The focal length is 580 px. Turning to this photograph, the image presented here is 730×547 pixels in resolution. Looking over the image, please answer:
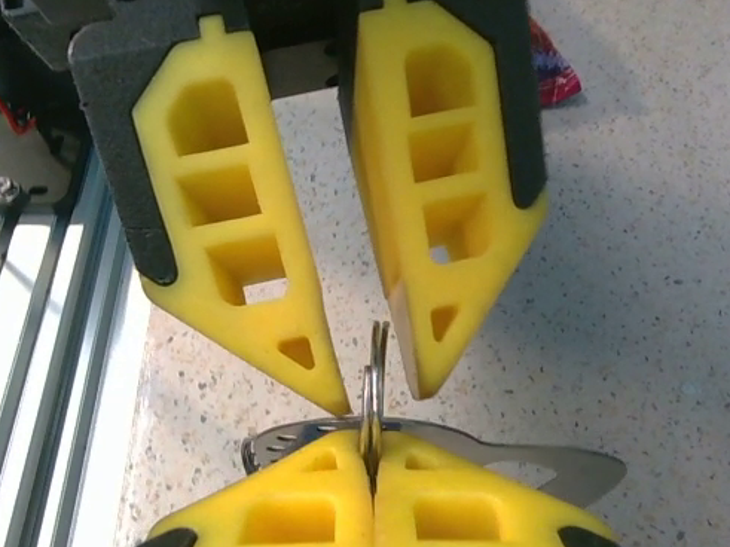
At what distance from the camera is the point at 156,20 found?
0.084m

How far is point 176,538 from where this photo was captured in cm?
6.3

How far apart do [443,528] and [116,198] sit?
2.53 inches

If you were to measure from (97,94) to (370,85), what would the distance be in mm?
40

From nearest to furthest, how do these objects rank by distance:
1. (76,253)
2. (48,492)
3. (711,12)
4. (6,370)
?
(48,492)
(6,370)
(76,253)
(711,12)

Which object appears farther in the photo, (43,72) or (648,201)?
(648,201)

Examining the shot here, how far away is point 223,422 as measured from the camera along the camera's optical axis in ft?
0.928

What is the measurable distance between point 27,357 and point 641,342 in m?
0.320

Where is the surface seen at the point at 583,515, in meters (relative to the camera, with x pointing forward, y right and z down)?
(0.067, 0.025, 0.027)

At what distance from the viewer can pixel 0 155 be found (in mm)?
346

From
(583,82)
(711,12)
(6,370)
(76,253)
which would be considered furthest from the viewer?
(711,12)

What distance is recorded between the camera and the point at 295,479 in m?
0.076

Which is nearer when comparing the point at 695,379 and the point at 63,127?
the point at 695,379

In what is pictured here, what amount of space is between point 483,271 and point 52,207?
31.5 cm

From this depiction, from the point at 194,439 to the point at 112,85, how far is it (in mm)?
226

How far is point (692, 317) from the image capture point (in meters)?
0.321

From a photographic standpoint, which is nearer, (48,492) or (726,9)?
(48,492)

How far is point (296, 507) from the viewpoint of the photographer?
2.86 inches

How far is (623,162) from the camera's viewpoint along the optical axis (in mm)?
373

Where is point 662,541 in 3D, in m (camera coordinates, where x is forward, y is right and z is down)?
(0.265, 0.134, 0.121)

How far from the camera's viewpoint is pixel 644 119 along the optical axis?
0.393 metres

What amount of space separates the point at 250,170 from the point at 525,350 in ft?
0.817

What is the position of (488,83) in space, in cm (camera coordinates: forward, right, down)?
(9.0, 1.9, -3.0)
